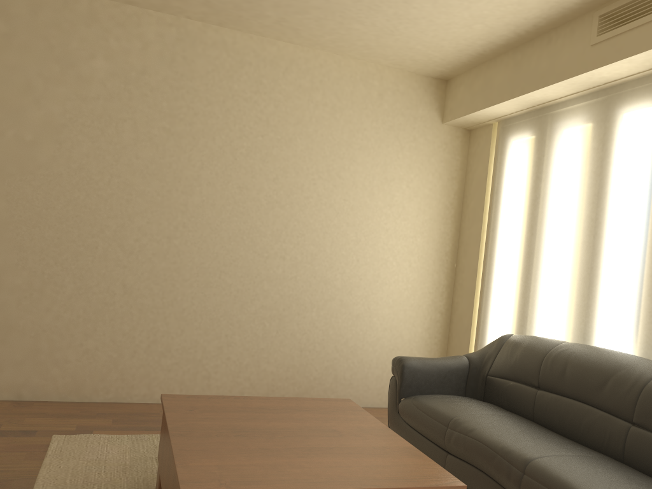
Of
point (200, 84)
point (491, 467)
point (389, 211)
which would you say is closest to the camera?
point (491, 467)

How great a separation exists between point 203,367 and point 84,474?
159 centimetres

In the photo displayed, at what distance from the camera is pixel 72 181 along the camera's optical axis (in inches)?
164

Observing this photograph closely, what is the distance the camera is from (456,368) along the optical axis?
395 cm

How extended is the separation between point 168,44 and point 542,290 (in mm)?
3375

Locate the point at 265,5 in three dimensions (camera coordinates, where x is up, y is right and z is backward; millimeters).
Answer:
(1698, -427, -4009)

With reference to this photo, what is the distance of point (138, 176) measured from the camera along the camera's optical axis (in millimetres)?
4309

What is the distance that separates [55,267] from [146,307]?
27.8 inches

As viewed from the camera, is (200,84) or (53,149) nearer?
(53,149)

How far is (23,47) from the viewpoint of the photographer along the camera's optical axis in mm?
4039

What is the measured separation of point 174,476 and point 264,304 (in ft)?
8.40

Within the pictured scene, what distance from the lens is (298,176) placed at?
15.5ft

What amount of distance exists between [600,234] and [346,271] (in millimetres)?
2042

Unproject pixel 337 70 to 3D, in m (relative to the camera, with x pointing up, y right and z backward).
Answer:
(1.48, 0.10, -4.83)

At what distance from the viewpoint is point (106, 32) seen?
13.8 feet

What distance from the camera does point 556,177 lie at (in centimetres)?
409

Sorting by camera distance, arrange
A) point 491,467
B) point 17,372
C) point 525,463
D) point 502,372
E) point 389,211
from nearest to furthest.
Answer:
point 525,463
point 491,467
point 502,372
point 17,372
point 389,211

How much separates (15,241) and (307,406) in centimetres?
253

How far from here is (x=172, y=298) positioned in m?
4.40

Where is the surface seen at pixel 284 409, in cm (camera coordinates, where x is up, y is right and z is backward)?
(-83, -21, -285)

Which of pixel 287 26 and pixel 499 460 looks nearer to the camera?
pixel 499 460

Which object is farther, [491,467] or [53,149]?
[53,149]

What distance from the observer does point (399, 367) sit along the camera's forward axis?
384cm
